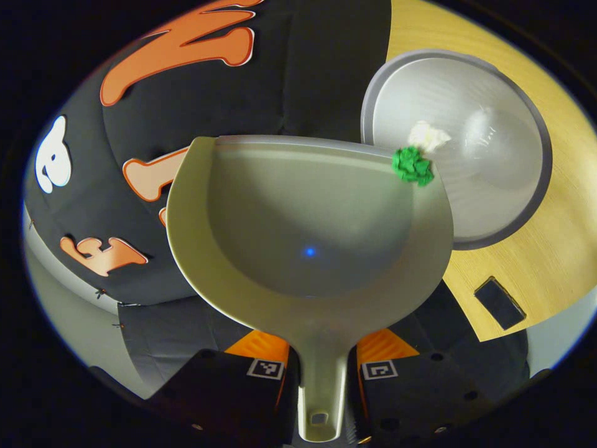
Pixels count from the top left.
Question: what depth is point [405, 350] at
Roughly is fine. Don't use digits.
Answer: seven centimetres

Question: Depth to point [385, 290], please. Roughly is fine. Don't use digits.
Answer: twelve centimetres

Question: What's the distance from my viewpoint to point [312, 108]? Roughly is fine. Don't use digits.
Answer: twenty-nine centimetres

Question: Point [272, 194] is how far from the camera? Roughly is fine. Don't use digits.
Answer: sixteen centimetres

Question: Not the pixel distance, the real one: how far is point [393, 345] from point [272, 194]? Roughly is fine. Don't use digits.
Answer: fourteen centimetres

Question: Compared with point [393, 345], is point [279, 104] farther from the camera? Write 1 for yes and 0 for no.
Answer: 1

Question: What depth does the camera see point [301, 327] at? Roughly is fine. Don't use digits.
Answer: ten centimetres

